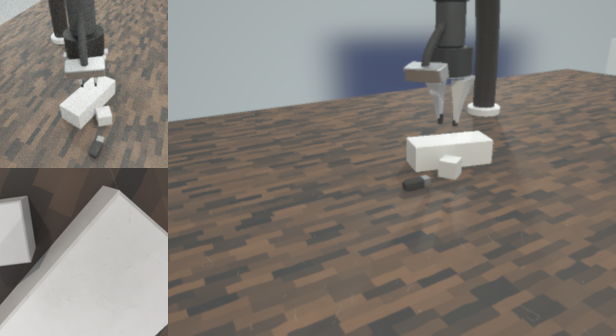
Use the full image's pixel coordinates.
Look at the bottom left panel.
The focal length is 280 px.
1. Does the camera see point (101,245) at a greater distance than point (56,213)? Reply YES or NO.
NO
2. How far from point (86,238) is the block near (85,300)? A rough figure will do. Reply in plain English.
They're about 3 centimeters apart.
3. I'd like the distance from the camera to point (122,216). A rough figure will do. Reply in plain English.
Roughly 12 centimeters.
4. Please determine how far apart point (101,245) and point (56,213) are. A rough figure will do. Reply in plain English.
Estimated: 5 centimeters.
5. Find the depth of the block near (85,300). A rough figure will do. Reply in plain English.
Estimated at 13 centimeters.
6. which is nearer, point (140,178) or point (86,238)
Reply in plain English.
Point (86,238) is closer to the camera.
